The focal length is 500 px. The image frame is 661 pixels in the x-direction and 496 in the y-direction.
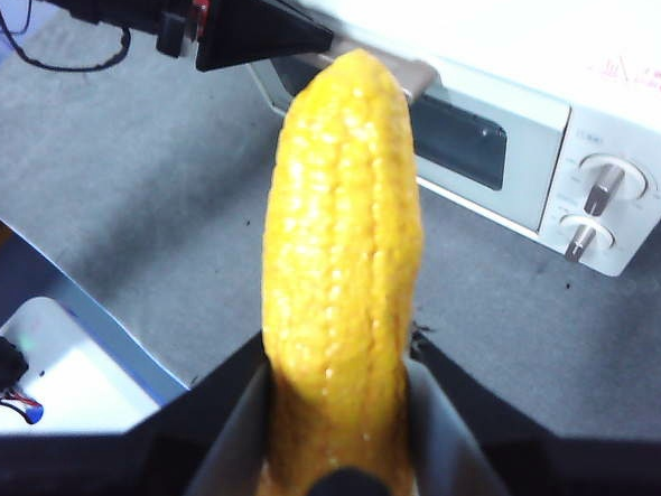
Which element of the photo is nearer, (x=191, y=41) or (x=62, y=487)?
(x=62, y=487)

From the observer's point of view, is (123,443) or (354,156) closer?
(123,443)

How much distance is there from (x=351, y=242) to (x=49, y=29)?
796 mm

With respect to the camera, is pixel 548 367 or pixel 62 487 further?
pixel 548 367

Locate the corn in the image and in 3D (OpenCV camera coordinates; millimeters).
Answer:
(337, 222), at (1, -5, 98)

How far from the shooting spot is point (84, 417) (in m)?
0.463

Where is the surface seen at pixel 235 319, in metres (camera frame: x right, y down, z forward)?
(-0.087, 0.066, 0.470)

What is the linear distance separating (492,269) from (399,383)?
0.347 meters

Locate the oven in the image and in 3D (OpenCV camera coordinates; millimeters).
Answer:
(533, 122), at (115, -71, 284)

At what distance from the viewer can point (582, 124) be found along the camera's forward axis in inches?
10.26

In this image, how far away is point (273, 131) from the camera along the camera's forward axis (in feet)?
1.799

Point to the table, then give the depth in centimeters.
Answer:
[196, 198], 53.6 centimeters

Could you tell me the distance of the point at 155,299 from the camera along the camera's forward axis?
1.636ft

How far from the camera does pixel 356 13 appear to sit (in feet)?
0.990

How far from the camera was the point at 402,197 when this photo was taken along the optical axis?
0.102 m

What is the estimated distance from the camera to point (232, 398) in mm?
92

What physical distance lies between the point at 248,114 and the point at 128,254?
19.9 centimetres

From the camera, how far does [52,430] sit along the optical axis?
466 mm

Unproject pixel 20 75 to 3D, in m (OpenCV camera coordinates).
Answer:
(-0.420, -0.234, 0.693)

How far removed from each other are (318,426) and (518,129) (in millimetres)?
252
